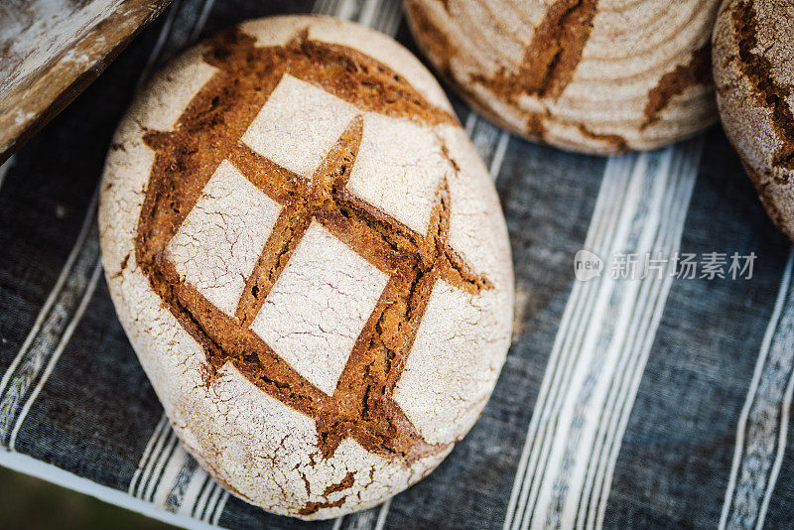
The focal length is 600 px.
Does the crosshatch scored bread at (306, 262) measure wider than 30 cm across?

No.

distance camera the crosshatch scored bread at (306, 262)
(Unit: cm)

30.3 cm.

